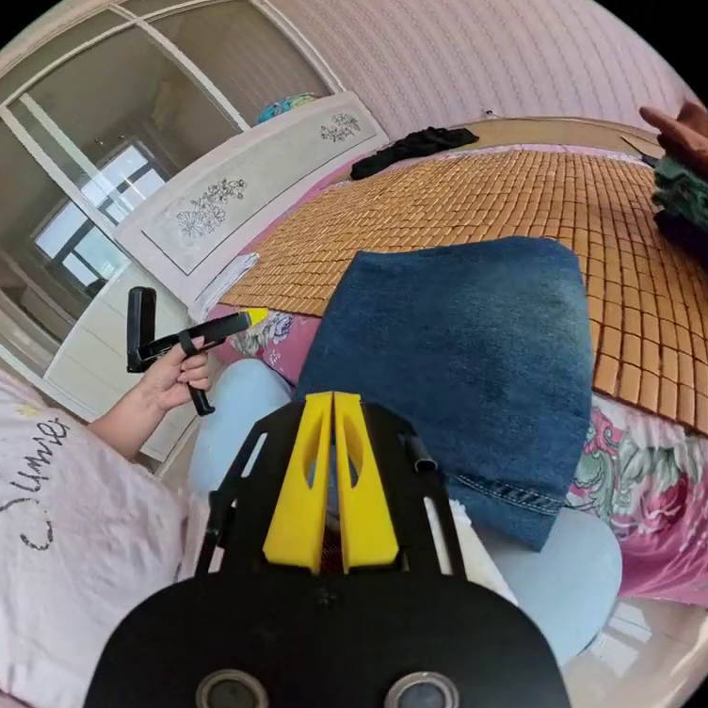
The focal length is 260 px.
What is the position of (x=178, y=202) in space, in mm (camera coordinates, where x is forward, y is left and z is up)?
(1088, 879, 828)

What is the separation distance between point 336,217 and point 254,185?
837 millimetres

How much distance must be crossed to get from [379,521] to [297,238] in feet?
3.342

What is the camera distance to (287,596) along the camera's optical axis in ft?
0.120

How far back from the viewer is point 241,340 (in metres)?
0.678

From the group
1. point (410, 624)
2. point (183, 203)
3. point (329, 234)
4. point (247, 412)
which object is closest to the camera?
point (410, 624)

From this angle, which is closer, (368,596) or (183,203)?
(368,596)

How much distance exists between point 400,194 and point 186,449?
1.831m

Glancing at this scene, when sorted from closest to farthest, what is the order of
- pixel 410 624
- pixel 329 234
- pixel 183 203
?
pixel 410 624, pixel 329 234, pixel 183 203

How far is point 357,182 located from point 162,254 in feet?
3.388

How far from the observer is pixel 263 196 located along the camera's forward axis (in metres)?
1.364

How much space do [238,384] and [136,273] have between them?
123.1 cm

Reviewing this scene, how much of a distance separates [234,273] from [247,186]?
0.721 metres

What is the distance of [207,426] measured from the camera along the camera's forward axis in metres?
0.499

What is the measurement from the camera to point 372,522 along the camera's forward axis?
2.36 inches

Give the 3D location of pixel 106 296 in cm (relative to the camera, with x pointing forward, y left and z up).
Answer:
(104.7, 132.7, 38.3)

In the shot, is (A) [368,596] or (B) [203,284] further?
(B) [203,284]

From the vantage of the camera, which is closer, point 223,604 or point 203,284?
point 223,604

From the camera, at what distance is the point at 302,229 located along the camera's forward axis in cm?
100.3

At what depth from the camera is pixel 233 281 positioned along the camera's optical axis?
97.3cm

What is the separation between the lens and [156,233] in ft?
3.476

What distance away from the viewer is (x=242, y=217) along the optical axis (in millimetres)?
1319

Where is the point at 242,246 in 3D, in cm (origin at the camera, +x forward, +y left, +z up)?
(136.2, 61.0, 62.5)
